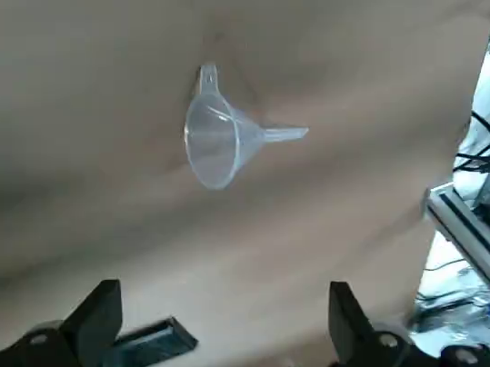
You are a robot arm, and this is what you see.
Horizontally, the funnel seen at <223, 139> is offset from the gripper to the left.
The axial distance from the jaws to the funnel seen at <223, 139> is 230 mm.
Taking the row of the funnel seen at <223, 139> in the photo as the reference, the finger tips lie below it.
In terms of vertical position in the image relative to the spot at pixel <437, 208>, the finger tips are further down.
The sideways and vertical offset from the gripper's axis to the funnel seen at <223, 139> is 20 mm to the left and 57 mm up.
